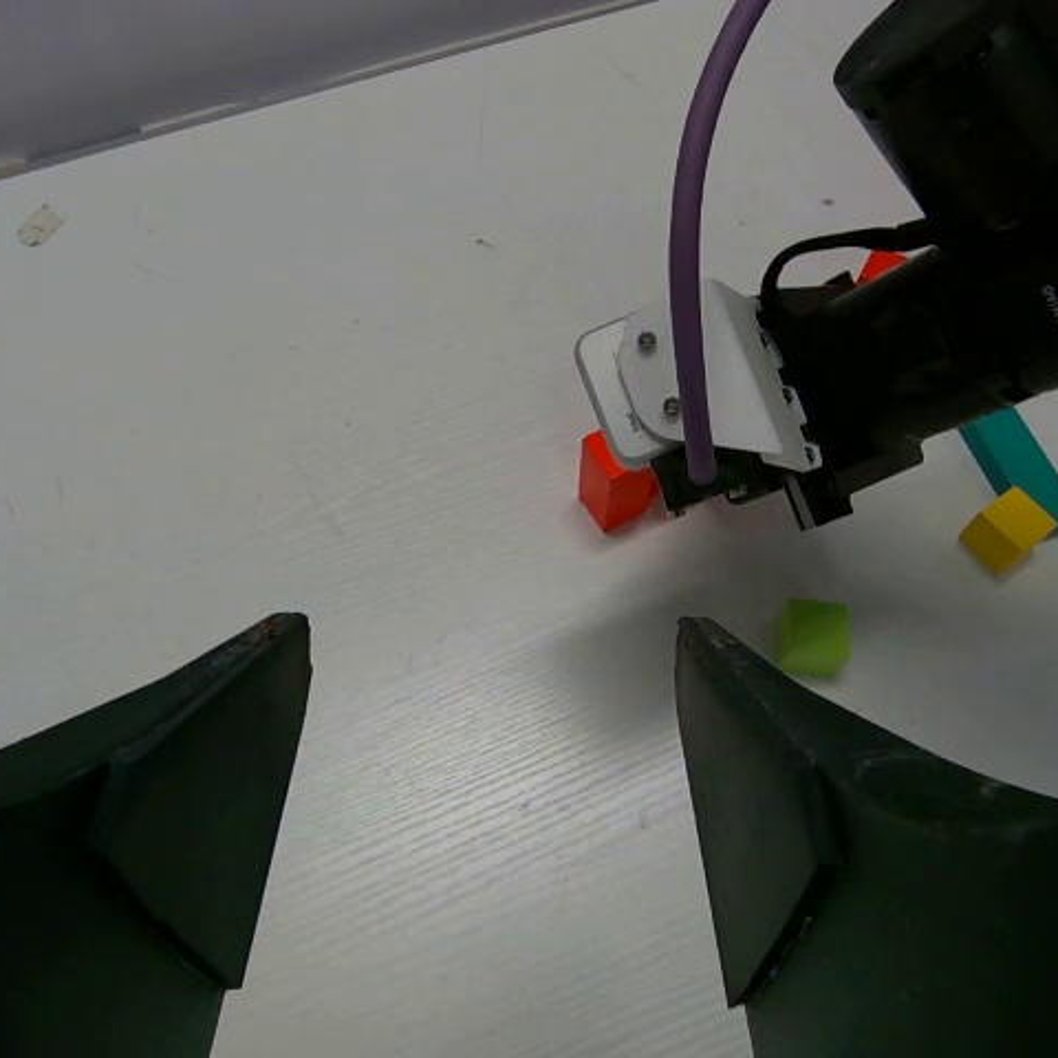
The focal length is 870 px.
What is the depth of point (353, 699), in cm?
38.0
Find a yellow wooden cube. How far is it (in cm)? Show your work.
Pixel: (1012, 527)
Edge pixels: (980, 559), (1036, 503)
Span in pixels = sqrt((1036 - 980)^2 + (559 - 503)^2) = 79 px
Actual span ≈ 3.5 cm
Depth = focal length * actual span / span in pixels = 870 * 3.5 / 79 = 38.5 cm
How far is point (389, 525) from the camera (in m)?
0.418
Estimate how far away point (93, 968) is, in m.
0.077
